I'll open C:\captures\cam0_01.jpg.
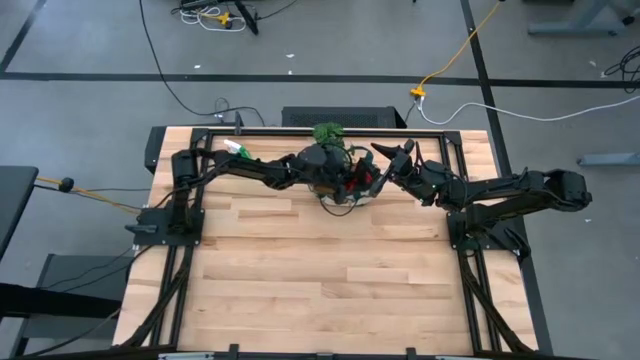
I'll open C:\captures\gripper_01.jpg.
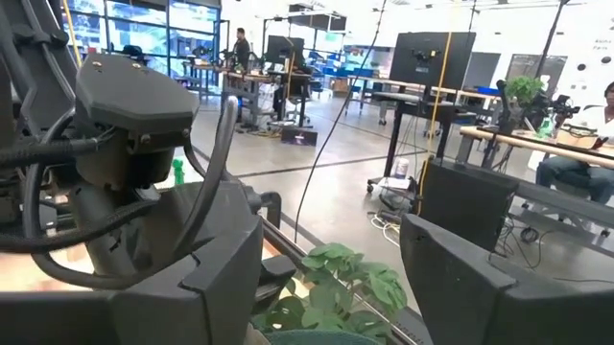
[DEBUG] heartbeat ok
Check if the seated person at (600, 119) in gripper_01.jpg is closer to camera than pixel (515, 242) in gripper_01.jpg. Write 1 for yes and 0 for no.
1
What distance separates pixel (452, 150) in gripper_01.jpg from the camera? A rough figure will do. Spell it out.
Nine feet.
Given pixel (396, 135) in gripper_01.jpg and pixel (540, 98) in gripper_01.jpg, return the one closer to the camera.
Pixel (540, 98) in gripper_01.jpg.
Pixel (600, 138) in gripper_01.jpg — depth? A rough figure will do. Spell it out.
Six feet.
